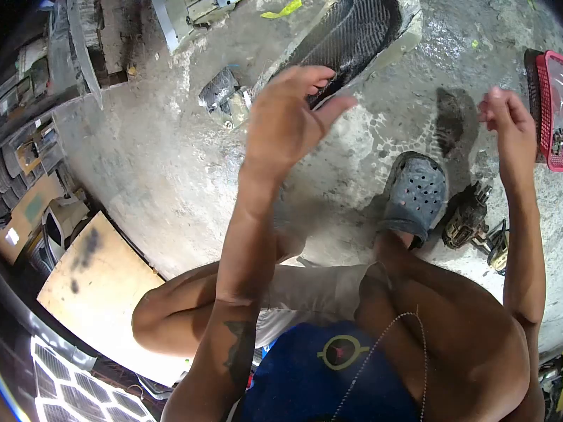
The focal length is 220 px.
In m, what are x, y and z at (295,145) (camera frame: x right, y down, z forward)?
(0.013, -0.064, 0.205)

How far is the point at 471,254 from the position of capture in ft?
1.295

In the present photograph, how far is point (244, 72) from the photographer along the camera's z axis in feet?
1.191

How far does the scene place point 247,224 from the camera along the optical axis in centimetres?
25.0

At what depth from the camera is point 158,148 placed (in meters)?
0.636

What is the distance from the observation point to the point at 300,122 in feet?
0.644

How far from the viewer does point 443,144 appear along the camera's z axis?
29.3 cm

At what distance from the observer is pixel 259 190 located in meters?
0.226

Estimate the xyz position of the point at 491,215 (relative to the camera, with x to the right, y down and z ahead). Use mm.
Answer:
(463, 1, 307)

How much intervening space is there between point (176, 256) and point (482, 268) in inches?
59.44

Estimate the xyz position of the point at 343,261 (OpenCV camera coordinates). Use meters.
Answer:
(0.183, 0.147, 0.608)

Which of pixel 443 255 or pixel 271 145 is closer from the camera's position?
pixel 271 145

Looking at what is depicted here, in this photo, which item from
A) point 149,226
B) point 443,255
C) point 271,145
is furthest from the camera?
point 149,226

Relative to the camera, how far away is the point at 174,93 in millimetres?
455

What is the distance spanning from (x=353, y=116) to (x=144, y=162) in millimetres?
780

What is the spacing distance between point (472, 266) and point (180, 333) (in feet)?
2.369

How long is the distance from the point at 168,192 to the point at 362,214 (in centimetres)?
70.4

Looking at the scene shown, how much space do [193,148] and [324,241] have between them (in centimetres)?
45.6

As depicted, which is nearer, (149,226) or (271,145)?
(271,145)

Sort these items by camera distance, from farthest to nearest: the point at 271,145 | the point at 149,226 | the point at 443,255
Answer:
the point at 149,226 → the point at 443,255 → the point at 271,145

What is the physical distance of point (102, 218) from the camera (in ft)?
4.366

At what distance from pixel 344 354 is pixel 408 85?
401mm
